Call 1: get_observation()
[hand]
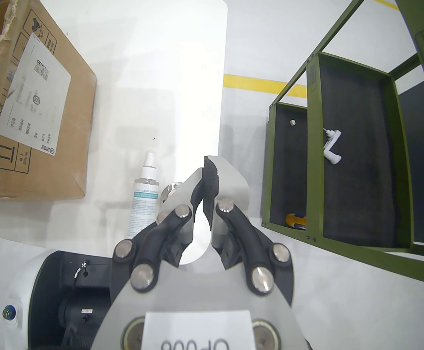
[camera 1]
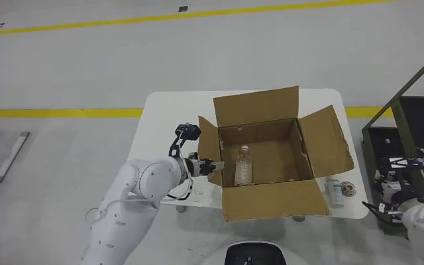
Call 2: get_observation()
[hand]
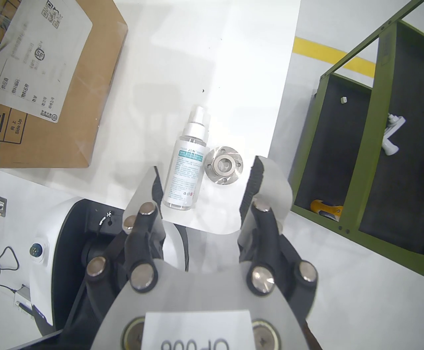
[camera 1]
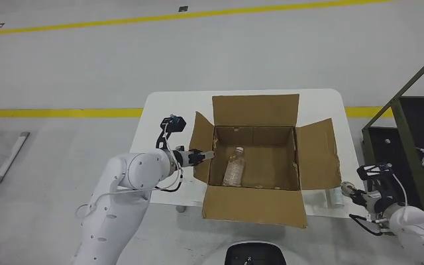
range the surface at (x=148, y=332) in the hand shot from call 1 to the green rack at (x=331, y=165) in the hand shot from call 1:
0.61 m
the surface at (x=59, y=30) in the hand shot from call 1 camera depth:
0.19 m
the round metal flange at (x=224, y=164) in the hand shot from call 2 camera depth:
0.22 m
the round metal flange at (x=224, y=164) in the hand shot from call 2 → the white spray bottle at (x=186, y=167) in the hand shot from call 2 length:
0.05 m
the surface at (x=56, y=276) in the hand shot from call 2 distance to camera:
0.52 m
